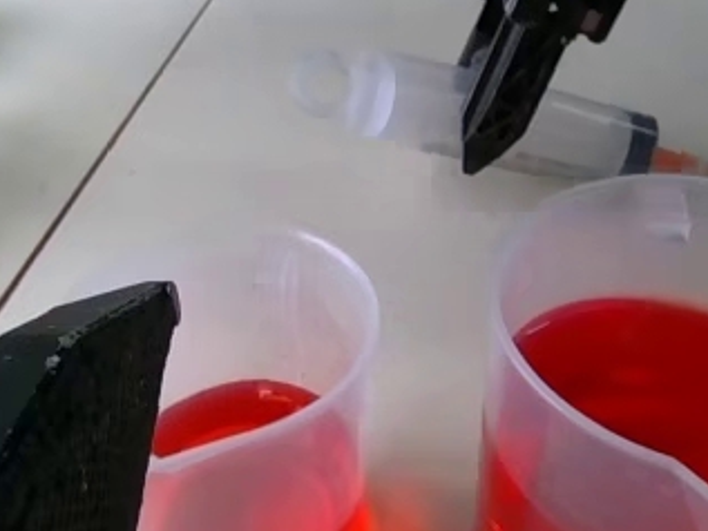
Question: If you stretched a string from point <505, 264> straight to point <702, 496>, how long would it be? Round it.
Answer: 0.07 metres.

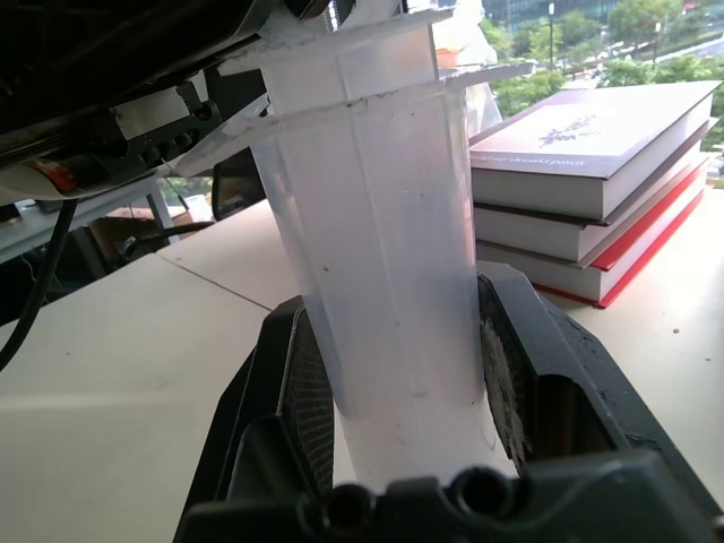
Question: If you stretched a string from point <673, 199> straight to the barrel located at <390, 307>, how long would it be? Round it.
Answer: 0.39 metres.

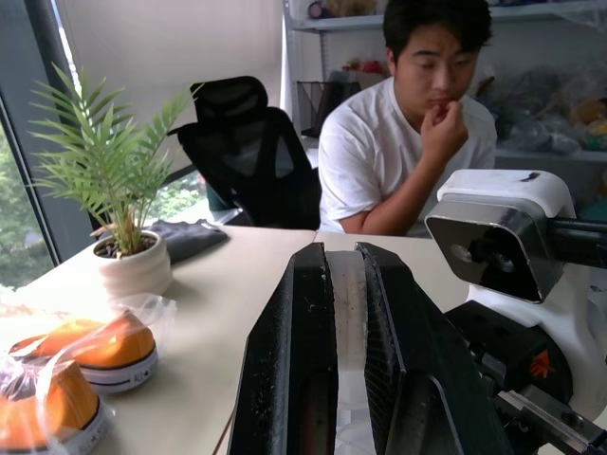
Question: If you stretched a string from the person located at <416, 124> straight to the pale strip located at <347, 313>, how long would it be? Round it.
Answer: 0.83 metres.

